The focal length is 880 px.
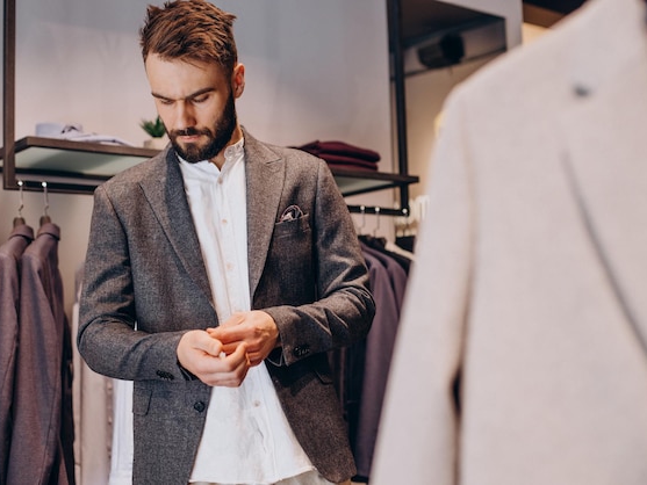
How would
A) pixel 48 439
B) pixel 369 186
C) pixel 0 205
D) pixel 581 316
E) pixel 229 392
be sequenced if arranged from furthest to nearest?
pixel 369 186 → pixel 0 205 → pixel 48 439 → pixel 229 392 → pixel 581 316

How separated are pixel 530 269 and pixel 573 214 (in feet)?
0.20

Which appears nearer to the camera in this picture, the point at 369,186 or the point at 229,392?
the point at 229,392

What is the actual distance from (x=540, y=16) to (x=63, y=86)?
2.53 metres

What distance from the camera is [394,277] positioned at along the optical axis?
9.61 feet

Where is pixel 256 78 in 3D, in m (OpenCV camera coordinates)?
(-0.26, -0.62, 3.32)

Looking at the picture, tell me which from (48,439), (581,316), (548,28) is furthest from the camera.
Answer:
(548,28)

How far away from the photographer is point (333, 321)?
1.60 metres

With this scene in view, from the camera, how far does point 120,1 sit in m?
3.01

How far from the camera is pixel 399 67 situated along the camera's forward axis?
3.38 meters

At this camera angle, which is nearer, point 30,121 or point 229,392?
point 229,392

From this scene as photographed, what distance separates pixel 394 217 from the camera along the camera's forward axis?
3.65m

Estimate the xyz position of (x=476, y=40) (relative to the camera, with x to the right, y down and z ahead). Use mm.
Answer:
(684, -905, 3916)

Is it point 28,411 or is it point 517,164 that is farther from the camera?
point 28,411

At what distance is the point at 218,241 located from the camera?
1.68 meters

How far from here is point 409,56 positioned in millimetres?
3799

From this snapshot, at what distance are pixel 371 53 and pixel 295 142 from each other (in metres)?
0.59

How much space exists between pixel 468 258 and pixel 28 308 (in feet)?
5.50

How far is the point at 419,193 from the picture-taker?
3740 mm

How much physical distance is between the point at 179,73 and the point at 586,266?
108cm

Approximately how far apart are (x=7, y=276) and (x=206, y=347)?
992 mm

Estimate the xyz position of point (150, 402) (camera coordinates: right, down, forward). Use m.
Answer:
(-0.32, 0.29, 1.59)

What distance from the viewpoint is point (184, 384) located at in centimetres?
156
